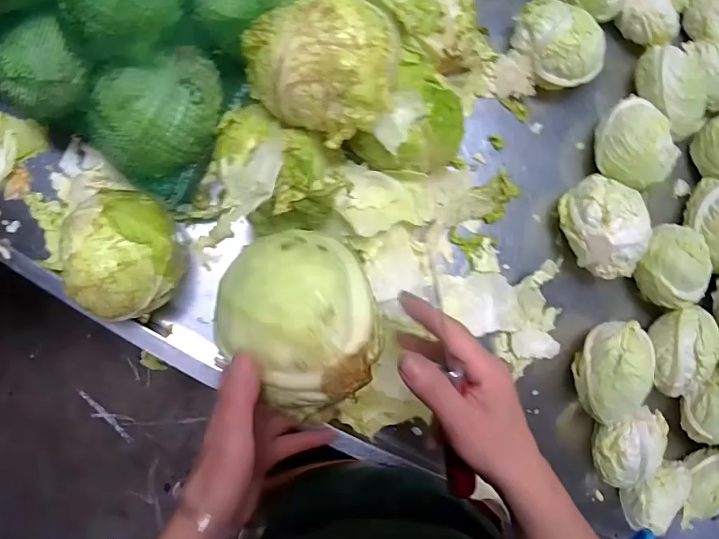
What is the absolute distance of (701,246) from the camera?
1.583ft

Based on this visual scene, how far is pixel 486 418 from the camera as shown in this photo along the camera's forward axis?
28.3cm

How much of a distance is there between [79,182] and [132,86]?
5.72 inches

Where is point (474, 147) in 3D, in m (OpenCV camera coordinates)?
(0.132, -0.135, 0.538)

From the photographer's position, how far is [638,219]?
18.28 inches

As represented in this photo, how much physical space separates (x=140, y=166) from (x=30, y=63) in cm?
13.9

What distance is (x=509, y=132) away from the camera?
54.4cm

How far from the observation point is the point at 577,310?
551 millimetres

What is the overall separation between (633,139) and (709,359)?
26.4cm

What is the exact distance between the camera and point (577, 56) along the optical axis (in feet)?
1.527

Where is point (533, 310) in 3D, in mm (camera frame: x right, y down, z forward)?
(198, 45, 535)

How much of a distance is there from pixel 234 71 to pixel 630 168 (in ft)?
1.411

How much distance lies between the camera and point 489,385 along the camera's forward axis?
11.92 inches

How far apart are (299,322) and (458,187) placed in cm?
27.8

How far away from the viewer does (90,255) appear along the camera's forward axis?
36.3cm

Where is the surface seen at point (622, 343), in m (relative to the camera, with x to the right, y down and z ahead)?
(0.283, 0.076, 0.470)

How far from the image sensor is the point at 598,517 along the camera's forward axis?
58.7 cm
